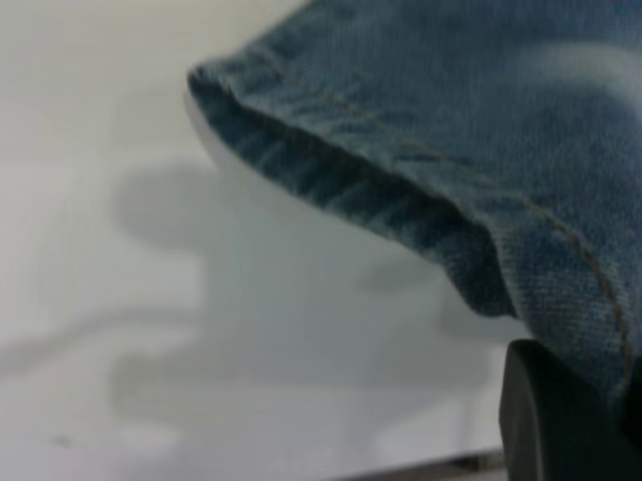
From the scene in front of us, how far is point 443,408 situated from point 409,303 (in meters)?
0.04

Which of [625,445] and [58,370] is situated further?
[58,370]

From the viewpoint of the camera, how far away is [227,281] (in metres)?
0.22

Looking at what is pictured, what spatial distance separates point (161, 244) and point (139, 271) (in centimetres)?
1.2

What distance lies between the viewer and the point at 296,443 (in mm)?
225

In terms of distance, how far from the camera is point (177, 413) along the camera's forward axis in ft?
0.71

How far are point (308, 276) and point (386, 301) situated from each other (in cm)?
3.1

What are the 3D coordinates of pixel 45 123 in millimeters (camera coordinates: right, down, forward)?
(-96, -42, 211)

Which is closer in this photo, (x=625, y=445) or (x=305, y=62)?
(x=625, y=445)

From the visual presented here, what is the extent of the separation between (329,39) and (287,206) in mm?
61

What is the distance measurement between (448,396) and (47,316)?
0.15 metres

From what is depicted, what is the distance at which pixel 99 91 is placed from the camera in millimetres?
214

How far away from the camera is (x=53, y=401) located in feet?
0.69

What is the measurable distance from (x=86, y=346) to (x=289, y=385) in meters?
0.07

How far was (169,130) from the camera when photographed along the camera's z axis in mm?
218

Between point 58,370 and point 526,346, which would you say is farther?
point 58,370

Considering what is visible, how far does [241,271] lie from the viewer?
0.728 feet

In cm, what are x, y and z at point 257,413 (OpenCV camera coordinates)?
(-2.6, 6.0, 22.2)

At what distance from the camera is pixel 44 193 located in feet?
0.69

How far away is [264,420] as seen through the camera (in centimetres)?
22.3

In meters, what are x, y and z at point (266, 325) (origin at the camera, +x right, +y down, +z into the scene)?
(-0.022, 0.028, 0.223)
